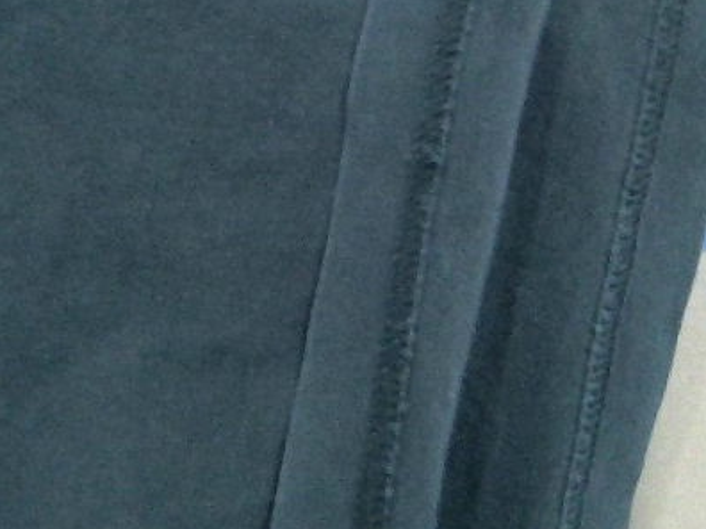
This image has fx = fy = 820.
Input: Checking: how far is the point at 683,36 from my camera right now, in meters? Reply in plain English.
Output: Roughly 0.172 m from the viewpoint.
Input: Checking: how far is the point at 514,173 from my camera right now, in meters? Reply in plain English.
Output: Roughly 0.171 m from the viewpoint.
Input: Checking: how far is the point at 680,325 from my camera right now, in meters? Reply in plain English.
Output: Roughly 0.175 m from the viewpoint.
Input: Checking: how far is the point at 469,6 from my camera right now, in meters? Reply in plain English.
Output: Roughly 0.168 m from the viewpoint.
Input: Checking: how far is the point at 683,513 from my camera right now, in meters? Reply in plain English.
Output: Roughly 0.184 m from the viewpoint.
